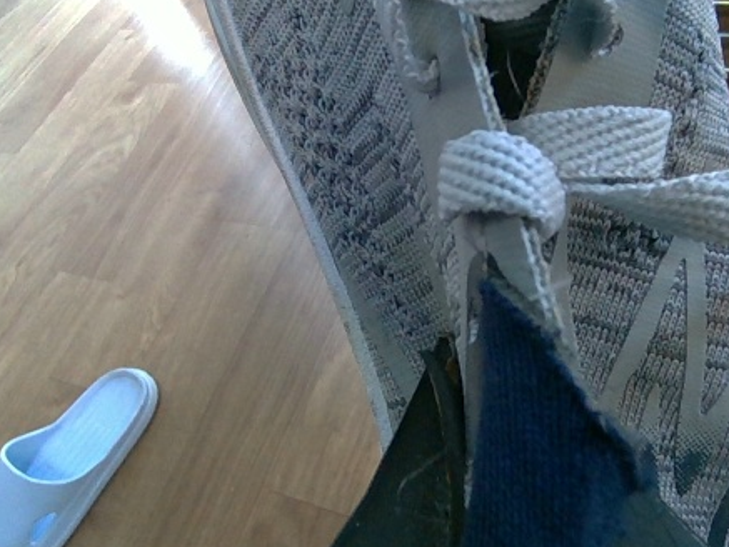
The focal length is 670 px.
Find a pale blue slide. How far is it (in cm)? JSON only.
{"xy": [45, 481], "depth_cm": 63.1}
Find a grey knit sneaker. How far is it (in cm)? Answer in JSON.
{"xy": [322, 104], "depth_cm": 11.2}
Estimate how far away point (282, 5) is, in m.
0.114
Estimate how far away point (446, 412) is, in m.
0.075
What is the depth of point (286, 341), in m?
0.696
